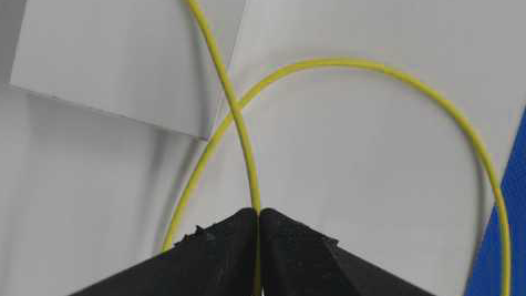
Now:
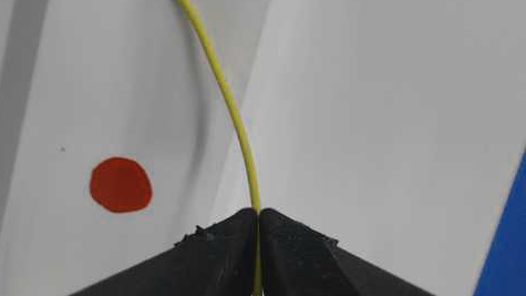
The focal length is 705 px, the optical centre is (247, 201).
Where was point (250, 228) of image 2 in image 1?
on the gripper
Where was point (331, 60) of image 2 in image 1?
out of view
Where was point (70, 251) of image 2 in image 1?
[103, 6]
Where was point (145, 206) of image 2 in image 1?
out of view
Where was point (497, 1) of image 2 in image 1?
out of view
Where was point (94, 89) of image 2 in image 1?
out of view
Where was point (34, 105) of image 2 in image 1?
out of view
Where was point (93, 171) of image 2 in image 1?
out of view
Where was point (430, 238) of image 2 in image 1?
[479, 30]
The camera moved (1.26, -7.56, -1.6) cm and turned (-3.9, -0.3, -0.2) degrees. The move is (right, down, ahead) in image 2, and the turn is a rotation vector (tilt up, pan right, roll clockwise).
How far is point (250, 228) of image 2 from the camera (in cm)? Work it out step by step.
In image 1: it moves with the camera, so can't triangulate
Depth by eye ≈ 15.4 cm
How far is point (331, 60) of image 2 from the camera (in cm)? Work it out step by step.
In image 1: out of view, so can't triangulate
Depth by eye ≈ 20.6 cm
